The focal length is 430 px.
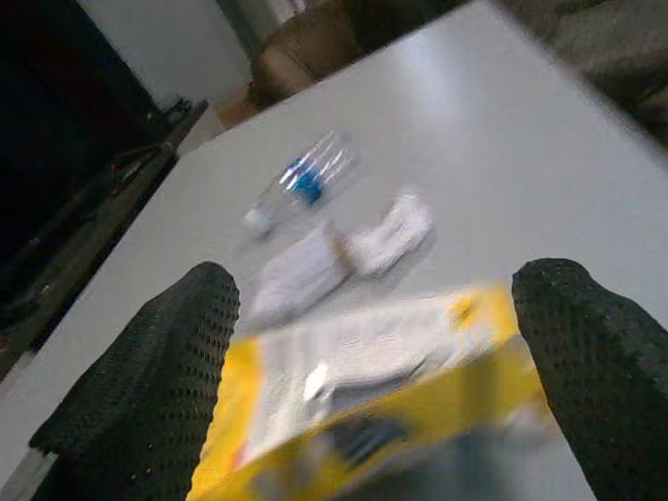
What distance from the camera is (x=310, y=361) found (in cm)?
26.9

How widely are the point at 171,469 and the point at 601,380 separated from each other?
6.9 cm

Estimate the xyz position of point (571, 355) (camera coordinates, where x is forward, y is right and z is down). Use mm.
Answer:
(77, 43, 19)

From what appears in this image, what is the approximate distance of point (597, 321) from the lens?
7.1cm

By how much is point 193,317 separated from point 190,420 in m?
0.017

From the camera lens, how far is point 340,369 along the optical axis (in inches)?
9.98

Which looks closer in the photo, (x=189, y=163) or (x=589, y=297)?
(x=589, y=297)

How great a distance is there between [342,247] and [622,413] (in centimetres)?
30.6

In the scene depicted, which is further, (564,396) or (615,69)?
(615,69)

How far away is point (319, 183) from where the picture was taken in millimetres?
471

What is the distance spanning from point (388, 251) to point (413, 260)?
2.2 centimetres

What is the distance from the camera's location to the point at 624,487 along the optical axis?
6.5 cm

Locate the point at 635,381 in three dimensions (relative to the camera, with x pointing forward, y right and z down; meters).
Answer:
(0.062, 0.043, 0.019)

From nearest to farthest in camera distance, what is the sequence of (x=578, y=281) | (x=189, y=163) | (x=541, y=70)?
(x=578, y=281)
(x=541, y=70)
(x=189, y=163)

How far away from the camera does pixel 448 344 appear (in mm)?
227

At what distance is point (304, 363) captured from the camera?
270 mm

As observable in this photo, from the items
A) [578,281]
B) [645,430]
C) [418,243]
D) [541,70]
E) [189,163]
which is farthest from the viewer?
[189,163]

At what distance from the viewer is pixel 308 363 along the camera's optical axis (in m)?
0.269

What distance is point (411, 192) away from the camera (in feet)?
1.360

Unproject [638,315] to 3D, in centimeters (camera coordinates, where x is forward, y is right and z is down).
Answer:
(6.9, 4.9, 1.0)

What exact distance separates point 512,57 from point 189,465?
0.577m

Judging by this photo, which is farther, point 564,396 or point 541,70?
point 541,70
